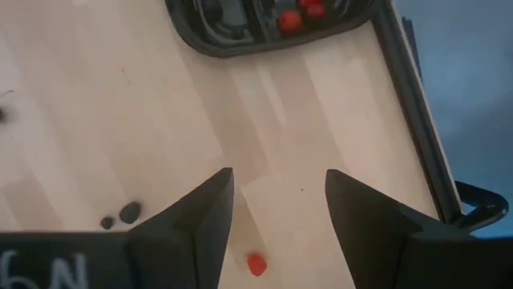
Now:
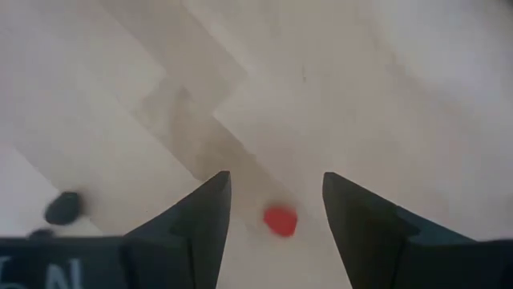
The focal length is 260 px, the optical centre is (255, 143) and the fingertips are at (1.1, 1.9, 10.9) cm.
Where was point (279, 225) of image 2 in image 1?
[255, 267]
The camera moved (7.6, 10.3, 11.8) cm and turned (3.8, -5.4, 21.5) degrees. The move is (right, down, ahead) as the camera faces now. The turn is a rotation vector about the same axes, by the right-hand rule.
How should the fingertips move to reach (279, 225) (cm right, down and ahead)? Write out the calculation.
Same point in image 1: (255, 267)
Lens distortion: small
Without the rotation = (255, 267) rotated by (-3.8, 5.4, -21.5) degrees = (330, 276)
Shift in x = 330 − 279 = 51 px
Pixels from centre = 330 − 255 = 75 px
Depth = (focal length × move right − pixels from centre × move ahead) ÷ shift = (260 × 7.6 − 75 × 11.8) ÷ 51 = (1976 − 885) ÷ 51 = 1091 ÷ 51 = 21.4 cm
Right of the camera = (x − centre x) × depth ÷ focal length = (279 − 255) × 21.4 ÷ 260 = 2.0 cm
Down from the camera = (y − centre y) × depth ÷ focal length = (225 − 143) × 21.4 ÷ 260 = 6.7 cm
Offset = (right, down, depth) − fingertips = (2.0, 6.7, 21.4) − (1.1, 1.9, 10.9) = (0.9, 4.8, 10.5) cm
Would the fingertips close on that exact spot? no
